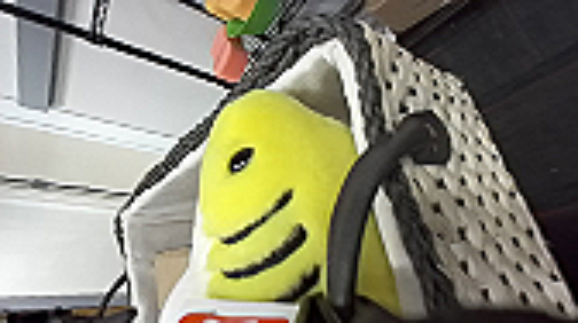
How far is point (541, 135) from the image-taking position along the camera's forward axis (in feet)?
2.415

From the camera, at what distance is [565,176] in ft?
2.251

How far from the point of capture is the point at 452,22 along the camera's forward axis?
96.3 cm

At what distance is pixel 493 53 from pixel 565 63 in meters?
0.173

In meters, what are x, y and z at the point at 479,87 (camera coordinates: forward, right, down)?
(0.871, 0.581, -0.224)

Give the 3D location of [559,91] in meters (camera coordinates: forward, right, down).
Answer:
(0.726, 0.679, -0.179)

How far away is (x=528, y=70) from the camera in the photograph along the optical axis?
2.565 feet

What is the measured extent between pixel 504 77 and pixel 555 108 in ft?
0.502

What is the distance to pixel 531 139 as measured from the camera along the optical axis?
751 millimetres

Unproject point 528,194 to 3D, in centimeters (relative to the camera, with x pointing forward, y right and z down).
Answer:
(73.5, 61.0, 7.4)

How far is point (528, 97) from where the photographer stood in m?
0.773

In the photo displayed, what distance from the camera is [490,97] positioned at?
845mm

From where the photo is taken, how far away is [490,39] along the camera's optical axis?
0.867 meters

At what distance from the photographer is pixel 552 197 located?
698 millimetres
